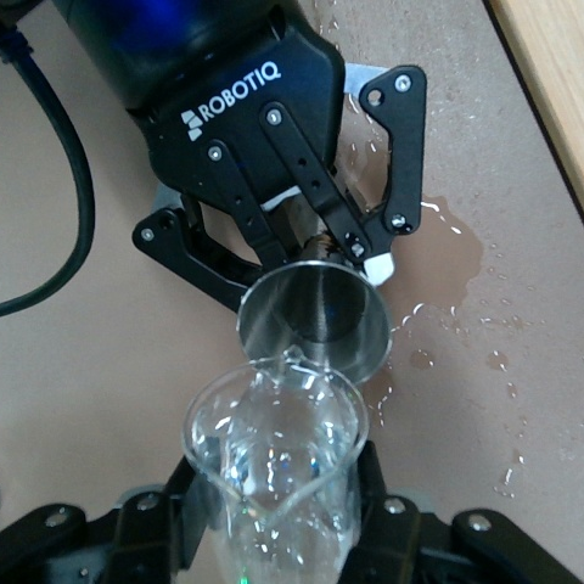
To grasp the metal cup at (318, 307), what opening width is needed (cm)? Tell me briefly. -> The metal cup at (318, 307) is roughly 5.2 centimetres across.
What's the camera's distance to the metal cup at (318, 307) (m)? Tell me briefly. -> From where the picture was taken, the metal cup at (318, 307) is about 0.165 metres away.
